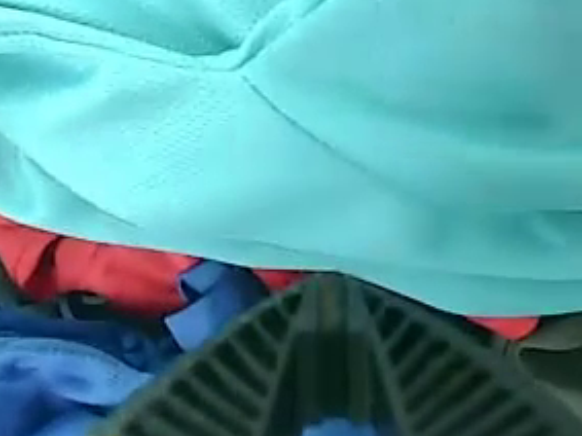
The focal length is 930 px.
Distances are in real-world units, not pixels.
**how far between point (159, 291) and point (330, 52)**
From point (159, 291) to point (330, 52) it is 101 mm.

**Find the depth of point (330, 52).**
The photo places point (330, 52) at a depth of 164 mm.

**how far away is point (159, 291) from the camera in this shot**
The z-distance from the camera to point (159, 291) is 244 mm.

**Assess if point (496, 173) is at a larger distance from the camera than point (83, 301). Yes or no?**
no

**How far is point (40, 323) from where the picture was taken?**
The scene depth at point (40, 323) is 247 mm.

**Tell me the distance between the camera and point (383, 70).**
Measured from the camera, point (383, 70) is 168 mm away.

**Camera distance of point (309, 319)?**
In camera coordinates, point (309, 319) has a depth of 121 mm.

